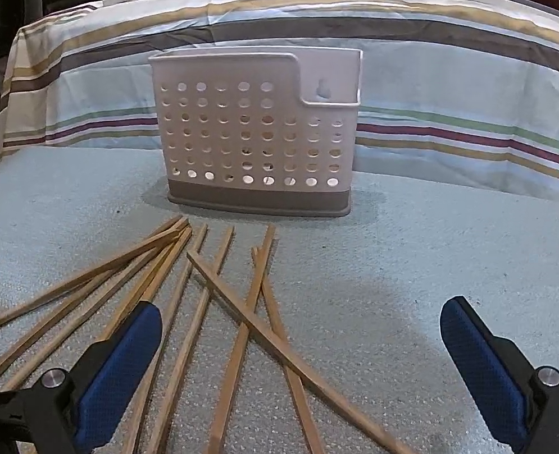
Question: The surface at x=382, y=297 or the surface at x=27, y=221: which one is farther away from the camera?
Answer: the surface at x=27, y=221

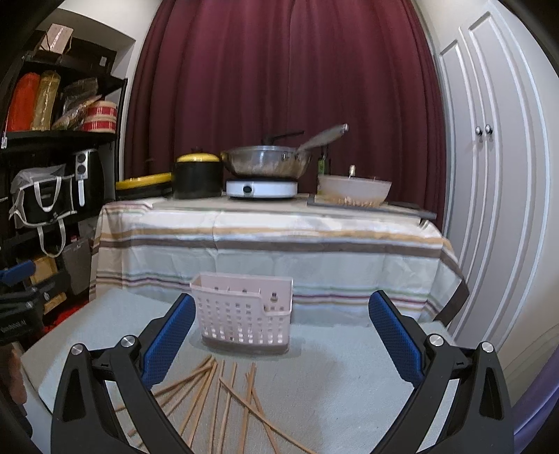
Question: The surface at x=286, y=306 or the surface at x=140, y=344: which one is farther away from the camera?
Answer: the surface at x=286, y=306

